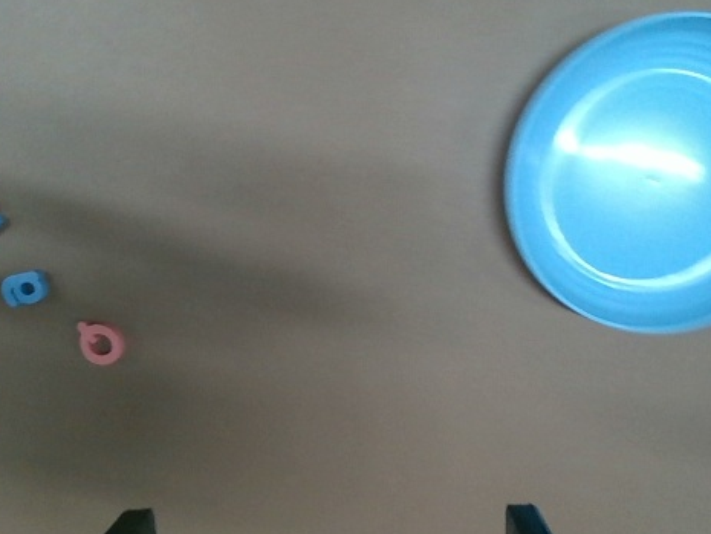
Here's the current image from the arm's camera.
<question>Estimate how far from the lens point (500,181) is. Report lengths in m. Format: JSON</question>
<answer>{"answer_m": 0.40}</answer>
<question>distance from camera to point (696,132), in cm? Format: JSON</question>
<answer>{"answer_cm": 38}</answer>
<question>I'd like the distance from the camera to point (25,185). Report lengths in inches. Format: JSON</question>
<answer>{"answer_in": 17}</answer>
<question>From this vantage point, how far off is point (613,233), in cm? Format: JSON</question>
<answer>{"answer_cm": 40}</answer>
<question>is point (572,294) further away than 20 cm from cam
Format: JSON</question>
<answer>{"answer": true}</answer>
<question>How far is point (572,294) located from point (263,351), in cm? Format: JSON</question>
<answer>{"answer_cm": 23}</answer>
